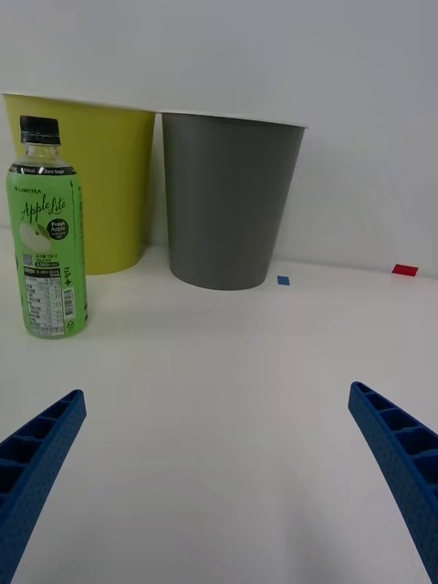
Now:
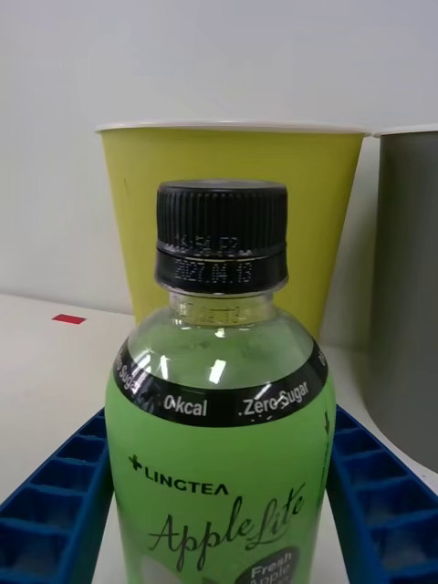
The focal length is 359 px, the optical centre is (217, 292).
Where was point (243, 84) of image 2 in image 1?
[96, 72]
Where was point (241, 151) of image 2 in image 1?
[79, 113]
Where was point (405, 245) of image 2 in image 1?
[169, 168]
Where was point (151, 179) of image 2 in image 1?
hidden
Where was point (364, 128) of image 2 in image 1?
[168, 108]
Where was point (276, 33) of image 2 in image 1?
[114, 45]
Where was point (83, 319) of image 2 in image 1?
out of view
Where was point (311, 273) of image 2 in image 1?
[126, 181]
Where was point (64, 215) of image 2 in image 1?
out of view
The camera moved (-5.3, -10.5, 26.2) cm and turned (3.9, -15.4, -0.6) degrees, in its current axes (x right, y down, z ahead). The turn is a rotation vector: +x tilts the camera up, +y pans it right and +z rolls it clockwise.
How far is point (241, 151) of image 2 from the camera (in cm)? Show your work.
Same point in image 1: (79, 113)
Lens distortion: small
Without the rotation = (79, 113) rotated by (-3.9, 15.4, 0.6) degrees = (186, 151)
Shift in x = 186 − 241 = -55 px
Pixels from centre = 186 − 217 = -31 px
Depth = (focal length × move right − pixels from centre × move ahead) ÷ shift = (359 × (-5.3) − (-31) × 26.2) ÷ (-55) = (-1902.7 − (-812.2)) ÷ (-55) = -1090.5 ÷ (-55) = 19.8 cm
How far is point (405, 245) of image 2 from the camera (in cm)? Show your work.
Same point in image 1: (169, 168)
Lens distortion: small
Without the rotation = (169, 168) rotated by (-3.9, 15.4, 0.6) degrees = (267, 195)
Shift in x = 267 − 405 = -138 px
Pixels from centre = 267 − 217 = 50 px
Depth = (focal length × move right − pixels from centre × move ahead) ÷ shift = (359 × (-5.3) − 50 × 26.2) ÷ (-138) = (-1902.7 − 1310) ÷ (-138) = -3212.7 ÷ (-138) = 23.3 cm
